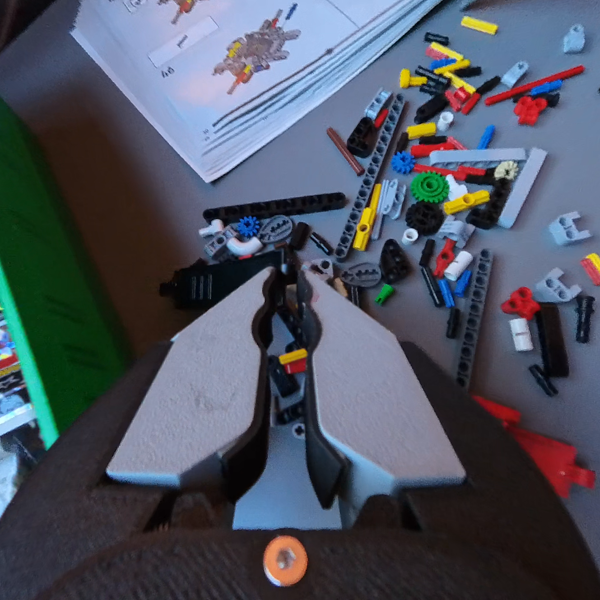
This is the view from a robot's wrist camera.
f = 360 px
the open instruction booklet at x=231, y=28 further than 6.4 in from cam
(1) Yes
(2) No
1
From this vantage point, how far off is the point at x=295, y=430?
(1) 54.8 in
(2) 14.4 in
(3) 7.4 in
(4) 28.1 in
3
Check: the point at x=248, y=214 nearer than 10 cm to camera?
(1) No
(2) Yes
1
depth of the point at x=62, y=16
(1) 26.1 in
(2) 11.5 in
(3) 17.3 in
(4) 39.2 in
2
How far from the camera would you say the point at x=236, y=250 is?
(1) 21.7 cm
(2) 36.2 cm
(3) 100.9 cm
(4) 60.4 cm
1
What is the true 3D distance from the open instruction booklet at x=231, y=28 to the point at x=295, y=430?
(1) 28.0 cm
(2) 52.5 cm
1
